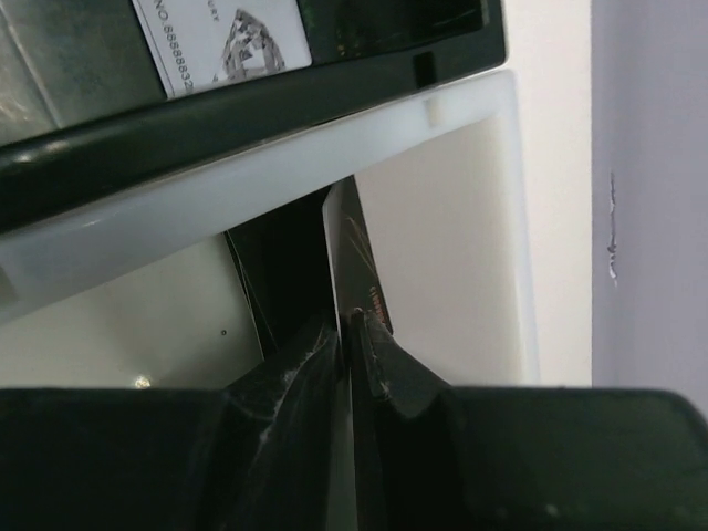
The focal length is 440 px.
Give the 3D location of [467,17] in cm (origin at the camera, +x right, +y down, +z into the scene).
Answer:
(2.8, -6.1, 10.4)

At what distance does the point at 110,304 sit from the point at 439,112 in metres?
0.111

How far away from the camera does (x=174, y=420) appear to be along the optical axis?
0.029 metres

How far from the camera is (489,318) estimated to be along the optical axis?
0.143 m

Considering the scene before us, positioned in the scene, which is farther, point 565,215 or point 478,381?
point 565,215

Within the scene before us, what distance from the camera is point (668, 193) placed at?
1.086 ft

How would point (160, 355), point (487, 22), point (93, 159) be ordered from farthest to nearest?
point (160, 355), point (487, 22), point (93, 159)

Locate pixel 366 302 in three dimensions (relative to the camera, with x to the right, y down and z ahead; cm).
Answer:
(0.5, 1.6, 17.3)

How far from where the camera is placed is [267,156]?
0.074 metres

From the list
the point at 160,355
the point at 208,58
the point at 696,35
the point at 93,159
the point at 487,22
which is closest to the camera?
the point at 93,159

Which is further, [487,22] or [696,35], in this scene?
[696,35]

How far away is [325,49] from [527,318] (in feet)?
0.361

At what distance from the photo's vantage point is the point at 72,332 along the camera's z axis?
12.5cm

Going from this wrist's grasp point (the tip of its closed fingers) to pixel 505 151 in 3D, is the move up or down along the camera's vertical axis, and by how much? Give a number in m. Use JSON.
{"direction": "up", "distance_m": 0.049}

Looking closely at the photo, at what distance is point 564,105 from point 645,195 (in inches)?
4.73

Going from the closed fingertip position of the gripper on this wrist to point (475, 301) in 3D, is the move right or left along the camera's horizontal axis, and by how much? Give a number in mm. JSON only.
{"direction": "right", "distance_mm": 43}

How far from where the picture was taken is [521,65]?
25.1cm

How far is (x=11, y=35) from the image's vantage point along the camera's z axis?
0.317ft

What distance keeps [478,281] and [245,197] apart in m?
0.091

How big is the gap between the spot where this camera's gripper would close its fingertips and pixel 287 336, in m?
0.024

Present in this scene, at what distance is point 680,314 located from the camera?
354 mm

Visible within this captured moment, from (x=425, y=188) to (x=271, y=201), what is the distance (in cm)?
7.5

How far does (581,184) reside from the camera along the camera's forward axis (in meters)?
0.325

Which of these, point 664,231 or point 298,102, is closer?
point 298,102

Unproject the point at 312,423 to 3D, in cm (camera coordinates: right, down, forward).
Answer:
(-0.8, 2.9, 7.7)

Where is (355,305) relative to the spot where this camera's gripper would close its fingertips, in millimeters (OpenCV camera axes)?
(3, -2, 19)

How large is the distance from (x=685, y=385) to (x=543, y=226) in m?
0.218
